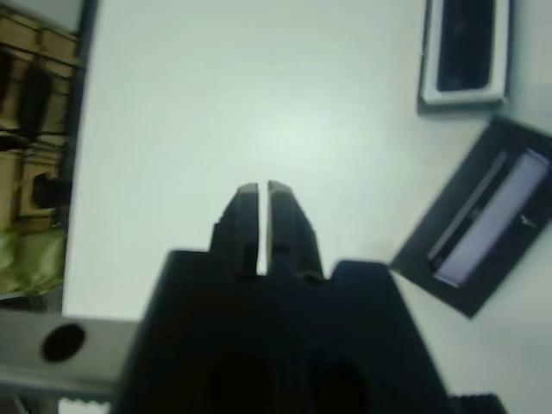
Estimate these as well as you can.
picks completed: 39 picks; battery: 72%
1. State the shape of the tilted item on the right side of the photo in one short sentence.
It is rectangular.
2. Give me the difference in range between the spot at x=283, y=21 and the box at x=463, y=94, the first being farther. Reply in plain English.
It's 9.2 centimeters farther away.
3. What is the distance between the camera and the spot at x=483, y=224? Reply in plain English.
About 14.6 centimeters.
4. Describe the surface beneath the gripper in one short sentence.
It is a plain, smooth white tabletop.
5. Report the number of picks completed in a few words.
39 picks
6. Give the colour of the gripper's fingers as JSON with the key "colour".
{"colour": "black"}
